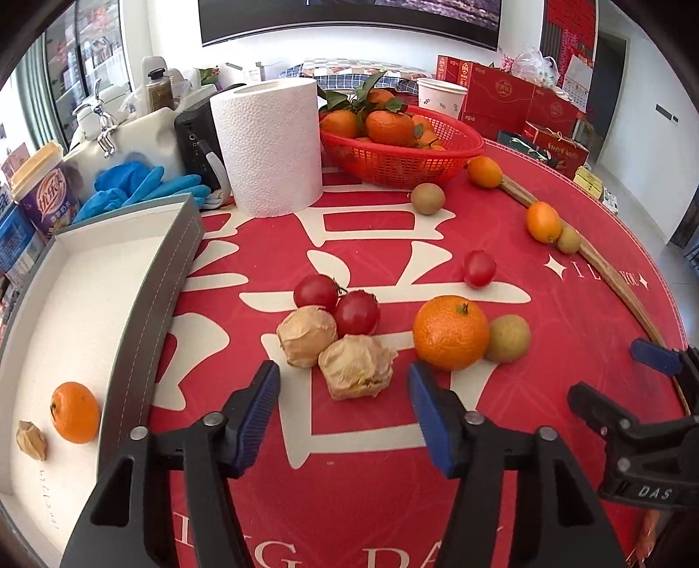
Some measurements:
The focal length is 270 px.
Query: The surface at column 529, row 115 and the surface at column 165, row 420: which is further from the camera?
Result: the surface at column 529, row 115
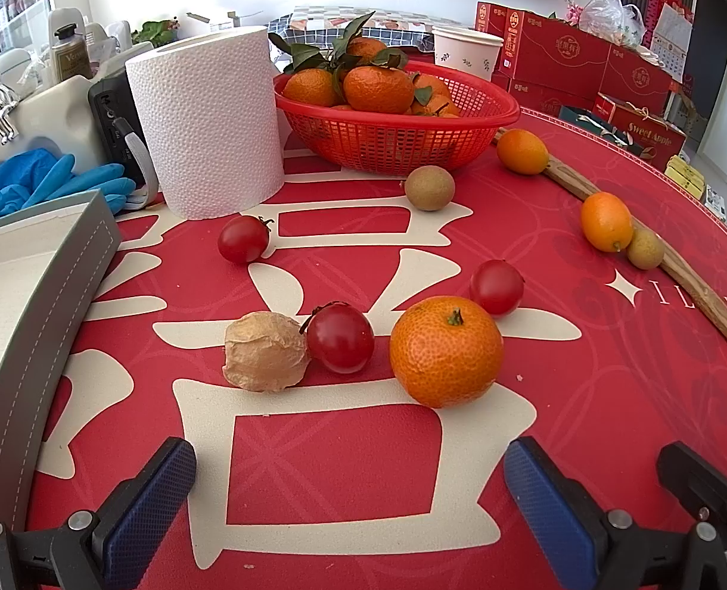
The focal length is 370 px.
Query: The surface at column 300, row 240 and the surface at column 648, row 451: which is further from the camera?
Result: the surface at column 300, row 240
